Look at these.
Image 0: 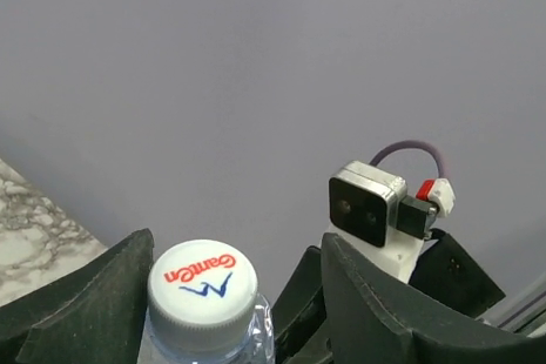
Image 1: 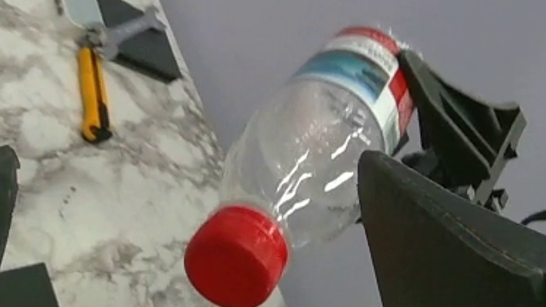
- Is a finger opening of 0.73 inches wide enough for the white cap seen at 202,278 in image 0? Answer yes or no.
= No.
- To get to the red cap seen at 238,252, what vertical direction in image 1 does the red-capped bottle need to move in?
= down
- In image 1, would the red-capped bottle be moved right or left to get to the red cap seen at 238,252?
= left
